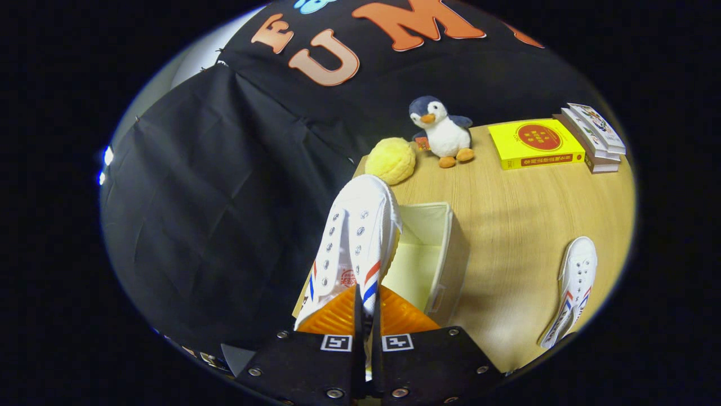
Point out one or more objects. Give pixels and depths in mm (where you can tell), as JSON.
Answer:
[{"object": "white shoe", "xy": [355, 237]}, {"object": "open storage box", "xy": [445, 248], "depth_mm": 193}]

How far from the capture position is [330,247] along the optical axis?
0.168m

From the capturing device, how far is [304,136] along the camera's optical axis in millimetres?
980

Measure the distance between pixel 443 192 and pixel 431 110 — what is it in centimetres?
25.1

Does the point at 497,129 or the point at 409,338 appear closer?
the point at 409,338

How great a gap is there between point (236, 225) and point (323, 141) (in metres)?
0.752

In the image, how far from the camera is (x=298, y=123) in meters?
0.943

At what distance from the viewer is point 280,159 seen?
3.216 ft

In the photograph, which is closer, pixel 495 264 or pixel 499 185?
pixel 495 264

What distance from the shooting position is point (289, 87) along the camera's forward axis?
0.735m

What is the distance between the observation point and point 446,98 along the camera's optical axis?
546 millimetres

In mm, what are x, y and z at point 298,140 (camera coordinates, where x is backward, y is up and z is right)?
(-980, 479, -405)

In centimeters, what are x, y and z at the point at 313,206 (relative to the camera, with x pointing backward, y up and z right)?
(-113.8, 3.4, -33.8)

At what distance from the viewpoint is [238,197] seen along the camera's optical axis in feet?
2.552

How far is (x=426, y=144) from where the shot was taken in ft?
1.666

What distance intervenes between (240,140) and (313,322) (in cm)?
108.1

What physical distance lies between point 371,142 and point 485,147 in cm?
69.7
